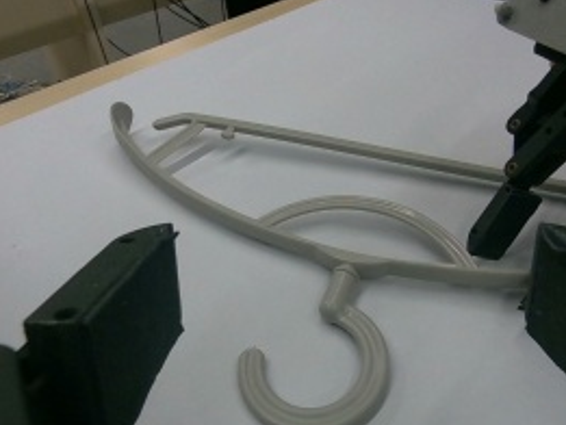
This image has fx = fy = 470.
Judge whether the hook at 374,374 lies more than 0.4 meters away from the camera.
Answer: No.
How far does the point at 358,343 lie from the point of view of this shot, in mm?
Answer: About 209 millimeters.
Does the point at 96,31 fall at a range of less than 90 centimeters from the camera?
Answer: No.
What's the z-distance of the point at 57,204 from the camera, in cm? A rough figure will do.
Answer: About 32 centimeters.
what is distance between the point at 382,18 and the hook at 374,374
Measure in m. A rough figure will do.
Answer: About 0.44 meters.
